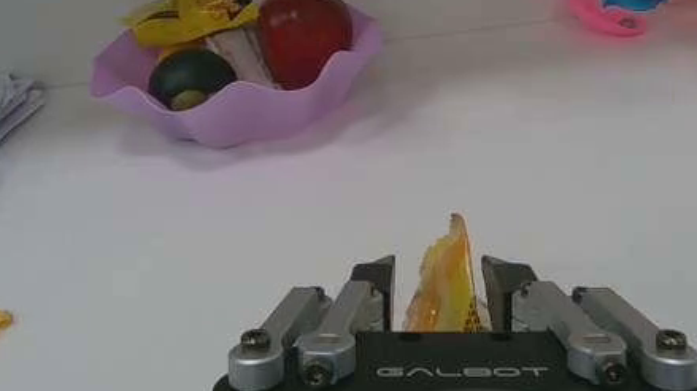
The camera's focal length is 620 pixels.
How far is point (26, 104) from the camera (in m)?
0.517
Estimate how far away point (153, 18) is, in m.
0.453
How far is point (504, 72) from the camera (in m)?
0.527
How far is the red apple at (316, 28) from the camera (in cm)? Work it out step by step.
Real span: about 7.4 cm
Edge pixels: (262, 51), (350, 14)
Apparent span = sqrt((350 - 262)^2 + (51 - 14)^2) = 95 px
Depth = focal length * real span / apparent span = 620 * 7.4 / 95 = 48.3 cm
